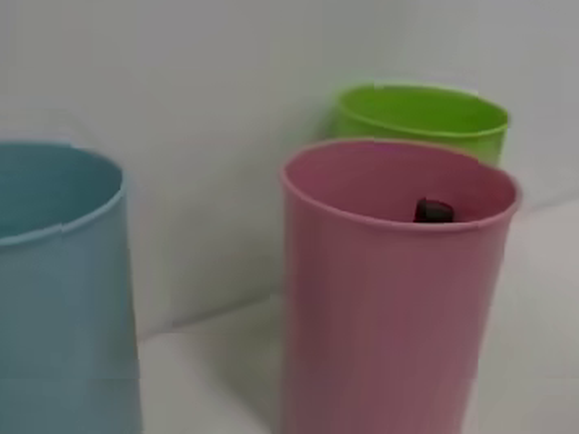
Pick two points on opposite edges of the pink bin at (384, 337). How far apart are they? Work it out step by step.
True size ≈ 13.8 cm
Edge pixels: (287, 314), (487, 314)
Size in pixels = 487 − 287 = 200 px
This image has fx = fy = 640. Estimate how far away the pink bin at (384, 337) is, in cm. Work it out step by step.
Distance from the camera = focal length × true size / size in pixels = 640 × 13.8 / 200 = 44.2 cm
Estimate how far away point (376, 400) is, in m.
0.434
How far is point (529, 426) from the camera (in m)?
0.545
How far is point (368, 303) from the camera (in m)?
0.395
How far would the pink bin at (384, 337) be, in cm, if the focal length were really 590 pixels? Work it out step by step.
Distance from the camera = focal length × true size / size in pixels = 590 × 13.8 / 200 = 40.7 cm
